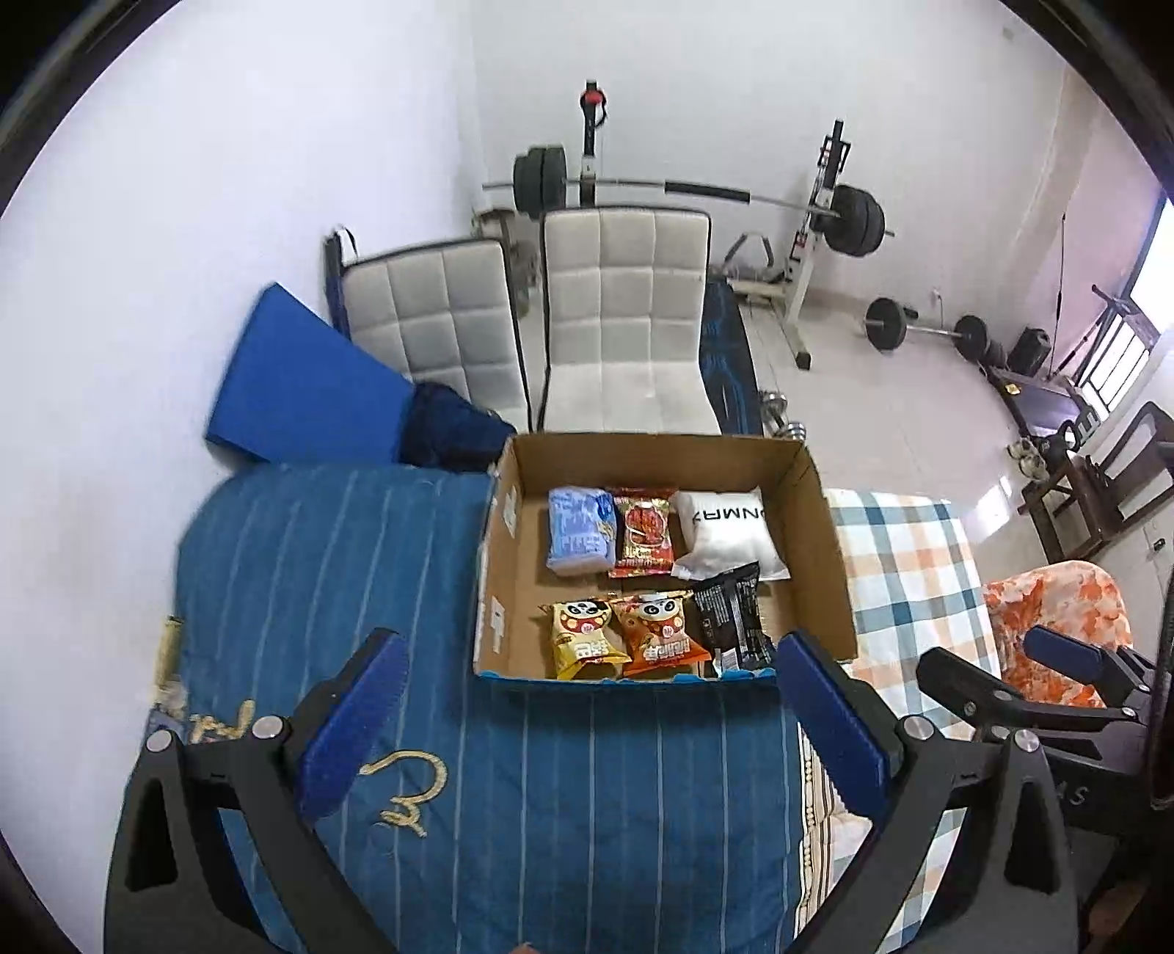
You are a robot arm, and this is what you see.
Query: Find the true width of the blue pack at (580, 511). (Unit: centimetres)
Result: ~7.1 centimetres
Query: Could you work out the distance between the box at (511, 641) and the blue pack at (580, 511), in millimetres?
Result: ~157 millimetres
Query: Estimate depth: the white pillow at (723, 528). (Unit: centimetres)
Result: ~45.7 centimetres
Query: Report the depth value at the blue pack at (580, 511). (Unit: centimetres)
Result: ~48.2 centimetres
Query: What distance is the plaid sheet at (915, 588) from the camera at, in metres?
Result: ~0.471 metres
